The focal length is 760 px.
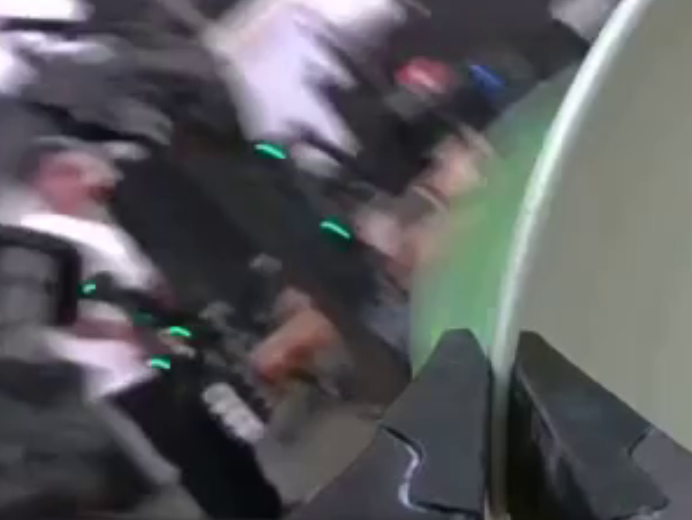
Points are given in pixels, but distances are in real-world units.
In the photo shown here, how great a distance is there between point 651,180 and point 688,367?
1.26 inches

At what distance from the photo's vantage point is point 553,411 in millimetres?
78

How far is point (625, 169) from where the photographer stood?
0.369 feet

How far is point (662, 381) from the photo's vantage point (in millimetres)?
119

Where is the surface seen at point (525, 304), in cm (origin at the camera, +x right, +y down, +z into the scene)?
(2.5, 0.6, 10.4)

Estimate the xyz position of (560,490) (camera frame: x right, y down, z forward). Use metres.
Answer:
(0.020, 0.022, 0.070)

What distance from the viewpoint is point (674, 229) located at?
11.8 centimetres

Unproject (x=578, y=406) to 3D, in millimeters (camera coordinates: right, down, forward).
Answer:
(24, 15, 78)

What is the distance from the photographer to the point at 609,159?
0.111m

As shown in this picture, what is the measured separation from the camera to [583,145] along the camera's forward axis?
0.107 meters

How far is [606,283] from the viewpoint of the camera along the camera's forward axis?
0.373ft

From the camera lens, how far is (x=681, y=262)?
11.8 centimetres

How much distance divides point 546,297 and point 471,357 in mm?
21

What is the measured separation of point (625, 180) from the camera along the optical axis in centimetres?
11.3
